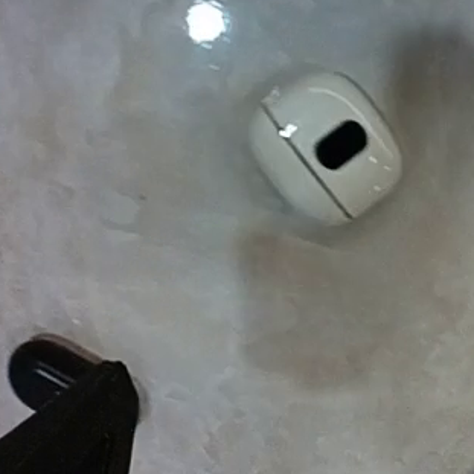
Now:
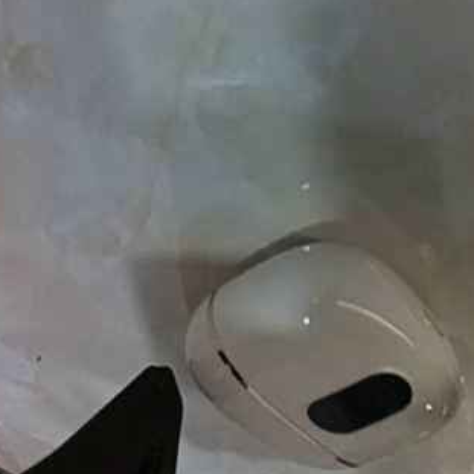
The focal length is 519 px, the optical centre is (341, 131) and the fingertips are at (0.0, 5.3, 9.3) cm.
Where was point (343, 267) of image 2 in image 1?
[329, 77]
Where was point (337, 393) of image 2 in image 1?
[330, 135]
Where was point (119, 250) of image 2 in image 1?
[210, 100]
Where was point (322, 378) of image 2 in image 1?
[321, 124]
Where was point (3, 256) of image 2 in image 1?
[136, 117]
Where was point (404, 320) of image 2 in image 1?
[363, 108]
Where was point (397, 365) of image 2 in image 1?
[358, 118]
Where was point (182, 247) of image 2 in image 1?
[246, 93]
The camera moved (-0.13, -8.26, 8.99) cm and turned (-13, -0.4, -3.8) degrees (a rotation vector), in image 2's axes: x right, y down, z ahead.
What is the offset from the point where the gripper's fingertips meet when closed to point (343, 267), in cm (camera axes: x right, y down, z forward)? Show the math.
In image 1: (329, 77)
Lens distortion: small
With the camera's turn undone = (329, 77) rotated by (13, 0.4, 3.8) degrees = (340, -48)
Shift in y = -48 - 267 = -315 px
Pixels from centre = -48 - 131 = -179 px
Depth = (focal length * move down - pixels from centre * move ahead) / shift = (519 * (-8.26) - (-179) * 8.99) / (-315) = (-4286.94 - (-1609.21)) / (-315) = -2677.73 / (-315) = 8.5 cm
Right of the camera = (x - centre x) * depth / focal length = (343 - 341) * 8.5 / 519 = 0.0 cm
Down from the camera = (y - centre y) * depth / focal length = (267 - 131) * 8.5 / 519 = 2.2 cm
From the fingertips = (right, down, depth) - fingertips = (0.0, 2.2, 8.5) - (0.0, 5.3, 9.3) = (0.0, -3.1, -0.8) cm
Between the fingers? no
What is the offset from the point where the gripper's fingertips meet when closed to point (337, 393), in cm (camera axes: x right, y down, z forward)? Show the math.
In image 1: (330, 135)
Lens distortion: large, but it has little effect on this depth
With the camera's turn undone = (330, 135) rotated by (13, 0.4, 3.8) degrees = (337, 15)
Shift in y = 15 - 393 = -378 px
Pixels from centre = 15 - 131 = -116 px
Depth = (focal length * move down - pixels from centre * move ahead) / shift = (519 * (-8.26) - (-116) * 8.99) / (-378) = (-4286.94 - (-1042.84)) / (-378) = -3244.1 / (-378) = 8.6 cm
Right of the camera ~ -0.1 cm
Down from the camera ~ 4.8 cm
From the fingertips = (right, down, depth) - fingertips = (-0.1, 4.8, 8.6) - (0.0, 5.3, 9.3) = (-0.1, -0.5, -0.7) cm
Between the fingers? yes
